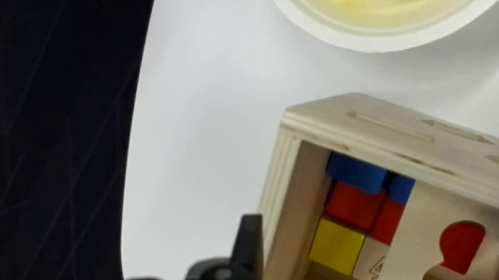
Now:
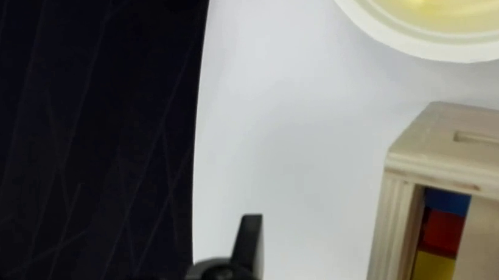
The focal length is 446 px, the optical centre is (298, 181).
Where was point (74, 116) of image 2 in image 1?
[25, 82]
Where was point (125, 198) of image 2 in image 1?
[70, 171]
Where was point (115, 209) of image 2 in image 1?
[58, 182]
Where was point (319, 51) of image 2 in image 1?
[253, 33]
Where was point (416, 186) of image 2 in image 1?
[302, 142]
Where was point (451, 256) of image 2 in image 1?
[350, 226]
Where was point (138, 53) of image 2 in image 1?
[99, 26]
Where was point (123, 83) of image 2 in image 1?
[80, 54]
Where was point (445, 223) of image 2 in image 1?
[346, 197]
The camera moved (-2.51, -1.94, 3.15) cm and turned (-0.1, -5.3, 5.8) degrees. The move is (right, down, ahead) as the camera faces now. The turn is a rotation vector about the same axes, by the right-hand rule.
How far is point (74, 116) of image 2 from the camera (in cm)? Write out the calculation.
Same point in image 1: (25, 82)
Lens distortion: small
Corrected for the turn = (25, 82) rotated by (0.1, 5.3, -5.8) degrees = (71, 111)
Shift in y = 111 - 116 = -5 px, too small to triangulate
Estimated depth ≈ 131.5 cm
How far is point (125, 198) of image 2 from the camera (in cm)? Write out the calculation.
Same point in image 1: (70, 171)
Lens distortion: small
Corrected for the turn = (70, 171) rotated by (0.1, 5.3, -5.8) degrees = (120, 191)
Shift in y = 191 - 198 = -7 px, too small to triangulate
Estimated depth ≈ 132.1 cm
